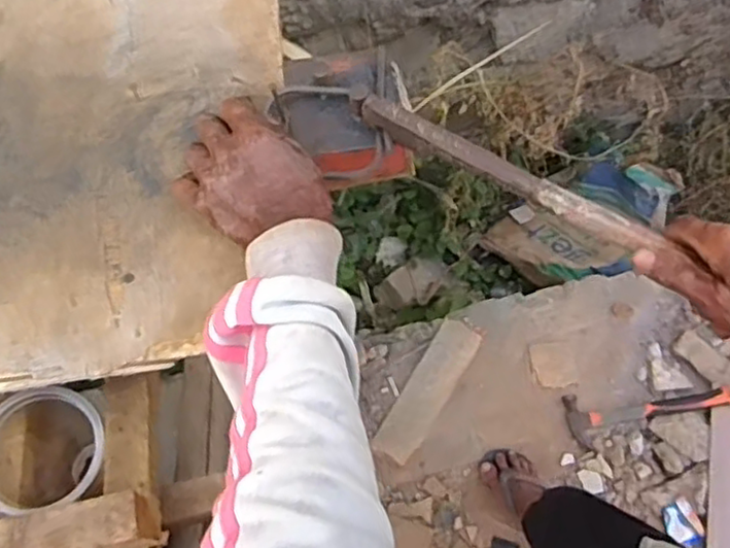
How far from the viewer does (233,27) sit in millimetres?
627

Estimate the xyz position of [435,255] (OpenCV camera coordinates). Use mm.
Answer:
(202, -52, 2022)

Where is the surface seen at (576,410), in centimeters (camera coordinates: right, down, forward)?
(44.2, 28.5, 146.5)

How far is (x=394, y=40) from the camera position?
1.657 metres

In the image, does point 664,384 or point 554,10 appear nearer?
point 664,384

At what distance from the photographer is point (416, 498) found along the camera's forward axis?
1.413 metres

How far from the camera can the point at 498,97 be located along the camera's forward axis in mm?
1643

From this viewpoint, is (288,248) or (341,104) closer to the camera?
(288,248)

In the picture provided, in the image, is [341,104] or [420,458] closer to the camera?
[341,104]

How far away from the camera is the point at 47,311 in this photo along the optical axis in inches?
20.96

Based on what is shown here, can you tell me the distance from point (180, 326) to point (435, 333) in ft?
3.482

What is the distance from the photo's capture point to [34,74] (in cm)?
61.3

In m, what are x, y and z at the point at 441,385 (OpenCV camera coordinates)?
(0.162, 0.237, 1.491)

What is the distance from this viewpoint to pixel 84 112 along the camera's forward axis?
0.600 meters

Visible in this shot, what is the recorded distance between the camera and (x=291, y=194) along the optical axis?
19.54 inches

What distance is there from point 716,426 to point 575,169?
917 millimetres

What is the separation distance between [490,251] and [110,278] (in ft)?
5.417

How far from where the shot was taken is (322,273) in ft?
1.531

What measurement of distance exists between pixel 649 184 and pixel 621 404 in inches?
27.89

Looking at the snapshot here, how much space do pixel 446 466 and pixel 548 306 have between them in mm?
435

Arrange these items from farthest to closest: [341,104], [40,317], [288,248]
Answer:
[341,104] → [40,317] → [288,248]

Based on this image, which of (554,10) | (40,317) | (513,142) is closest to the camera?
(40,317)
